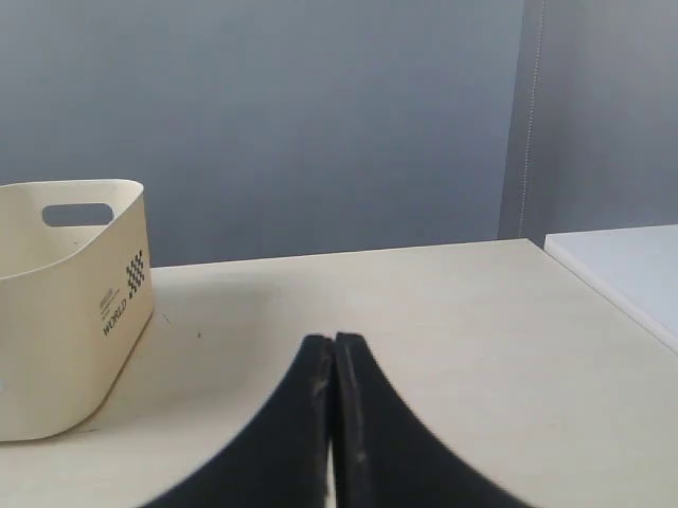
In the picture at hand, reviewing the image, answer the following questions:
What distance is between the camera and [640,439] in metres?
0.396

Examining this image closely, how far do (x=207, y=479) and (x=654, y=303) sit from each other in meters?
0.597

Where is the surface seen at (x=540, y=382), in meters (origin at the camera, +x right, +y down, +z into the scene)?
(0.178, 0.132, 0.460)

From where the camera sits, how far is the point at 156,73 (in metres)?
0.911

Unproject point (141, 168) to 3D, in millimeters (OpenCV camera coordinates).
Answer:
(-363, -117, 973)

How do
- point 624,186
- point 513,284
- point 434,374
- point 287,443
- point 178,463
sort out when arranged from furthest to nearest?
point 624,186, point 513,284, point 434,374, point 178,463, point 287,443

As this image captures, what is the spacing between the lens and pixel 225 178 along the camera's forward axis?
3.287 ft

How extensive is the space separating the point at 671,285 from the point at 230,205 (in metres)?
0.737

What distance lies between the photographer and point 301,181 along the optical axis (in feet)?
3.361

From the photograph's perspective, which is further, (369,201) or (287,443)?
(369,201)

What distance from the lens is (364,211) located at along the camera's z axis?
1.065m

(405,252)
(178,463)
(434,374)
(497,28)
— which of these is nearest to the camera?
(178,463)

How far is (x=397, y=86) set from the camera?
0.976 m

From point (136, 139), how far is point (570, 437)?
83.7cm

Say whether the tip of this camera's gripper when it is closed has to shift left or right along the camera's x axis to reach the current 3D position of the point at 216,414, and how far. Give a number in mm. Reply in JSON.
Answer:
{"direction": "left", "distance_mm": 100}

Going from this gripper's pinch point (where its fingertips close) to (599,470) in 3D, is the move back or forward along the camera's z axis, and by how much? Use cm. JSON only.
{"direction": "forward", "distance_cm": 25.1}

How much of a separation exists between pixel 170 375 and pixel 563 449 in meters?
0.339

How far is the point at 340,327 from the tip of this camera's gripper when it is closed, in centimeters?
43.9

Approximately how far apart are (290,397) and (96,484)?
0.364 m

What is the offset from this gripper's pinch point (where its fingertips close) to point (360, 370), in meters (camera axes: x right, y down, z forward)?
(0.005, -0.006, -0.023)

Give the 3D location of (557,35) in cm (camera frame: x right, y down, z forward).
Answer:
(38.4, -34.2, 91.7)

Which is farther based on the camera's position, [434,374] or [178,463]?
[434,374]

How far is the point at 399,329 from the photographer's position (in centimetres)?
54.4

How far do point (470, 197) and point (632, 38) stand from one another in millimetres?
400

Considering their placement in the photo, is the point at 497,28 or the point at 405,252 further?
the point at 497,28

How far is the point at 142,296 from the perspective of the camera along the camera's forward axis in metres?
0.552

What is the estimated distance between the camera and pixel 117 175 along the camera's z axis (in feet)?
3.192
